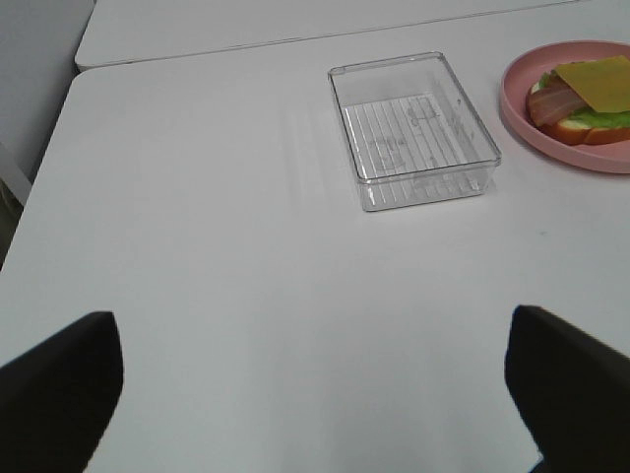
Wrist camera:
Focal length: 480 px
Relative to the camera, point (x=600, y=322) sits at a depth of 0.380 m.
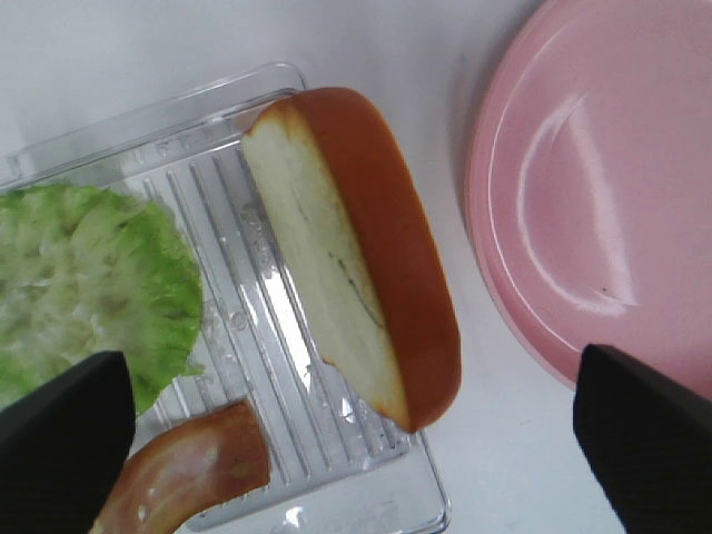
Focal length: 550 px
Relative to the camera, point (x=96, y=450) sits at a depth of 0.105 m.
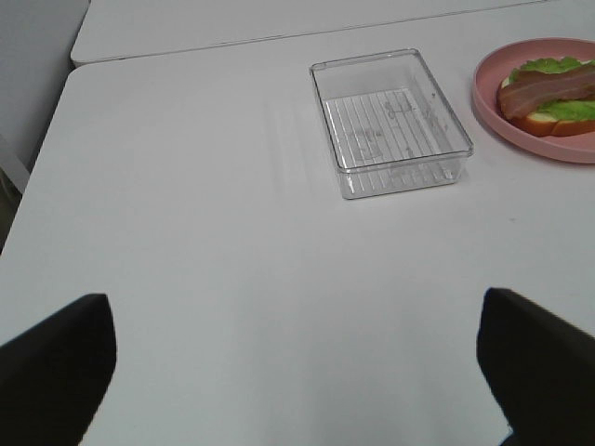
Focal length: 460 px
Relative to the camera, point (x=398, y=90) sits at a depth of 0.588 m.
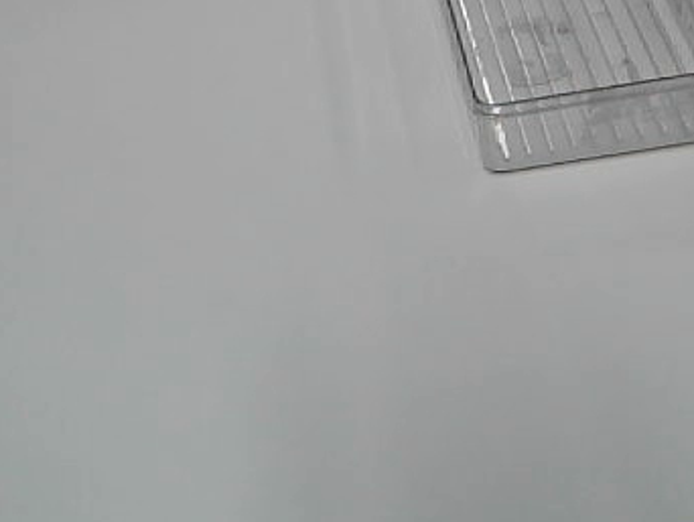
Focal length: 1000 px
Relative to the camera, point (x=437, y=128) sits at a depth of 0.491 m.
